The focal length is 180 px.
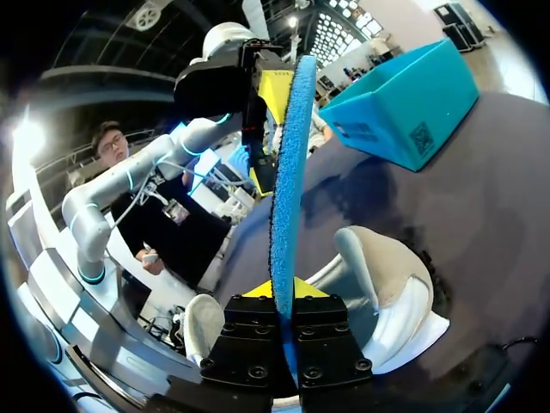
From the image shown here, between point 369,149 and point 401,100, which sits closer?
point 401,100

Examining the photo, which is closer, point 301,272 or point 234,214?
point 301,272

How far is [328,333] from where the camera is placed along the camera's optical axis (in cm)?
6.1

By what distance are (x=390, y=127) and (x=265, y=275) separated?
1.184ft

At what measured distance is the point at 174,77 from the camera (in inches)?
146.81

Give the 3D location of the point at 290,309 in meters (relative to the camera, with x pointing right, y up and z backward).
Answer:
(0.002, -0.046, -0.076)

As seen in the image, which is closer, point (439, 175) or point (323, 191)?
point (439, 175)

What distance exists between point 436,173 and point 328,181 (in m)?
0.288

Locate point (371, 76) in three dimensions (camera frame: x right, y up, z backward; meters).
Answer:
(0.285, 0.456, -0.433)

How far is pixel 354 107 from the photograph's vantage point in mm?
251

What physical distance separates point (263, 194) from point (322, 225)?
0.656 ft

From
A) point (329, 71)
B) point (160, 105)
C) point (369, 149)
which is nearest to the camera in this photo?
point (369, 149)

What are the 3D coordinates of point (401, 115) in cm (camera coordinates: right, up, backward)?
(15.8, 13.2, -18.7)

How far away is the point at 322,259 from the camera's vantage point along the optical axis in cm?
27.8

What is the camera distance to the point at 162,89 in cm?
372.5

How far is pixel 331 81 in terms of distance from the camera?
5.989 metres

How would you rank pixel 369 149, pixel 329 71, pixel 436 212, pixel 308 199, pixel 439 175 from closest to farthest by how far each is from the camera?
pixel 436 212, pixel 439 175, pixel 369 149, pixel 308 199, pixel 329 71

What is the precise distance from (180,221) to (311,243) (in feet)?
2.293

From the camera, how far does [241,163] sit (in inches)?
124.04

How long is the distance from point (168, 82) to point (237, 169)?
4.396 metres

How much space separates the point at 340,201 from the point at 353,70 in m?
7.949

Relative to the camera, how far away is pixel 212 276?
0.734 metres

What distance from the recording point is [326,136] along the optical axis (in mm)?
1351
